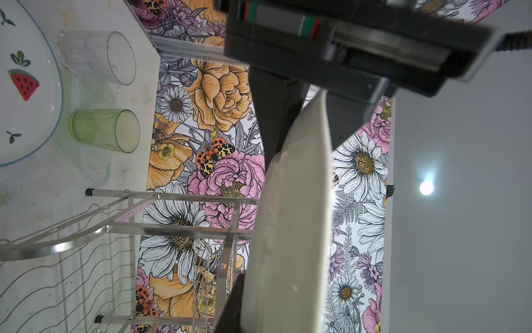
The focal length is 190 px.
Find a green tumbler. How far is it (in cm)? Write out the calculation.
Pixel: (106, 130)
Opposite edges: (103, 148), (105, 109)
Apparent span = √((105 - 103)² + (148 - 109)²) = 39 px
Physical span ≈ 7.1 cm
Distance from the camera = focal length · physical span / apparent span = 190 · 7.1 / 39 = 34.6 cm
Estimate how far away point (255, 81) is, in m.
0.087
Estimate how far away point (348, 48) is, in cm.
7.0
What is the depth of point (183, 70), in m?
0.716
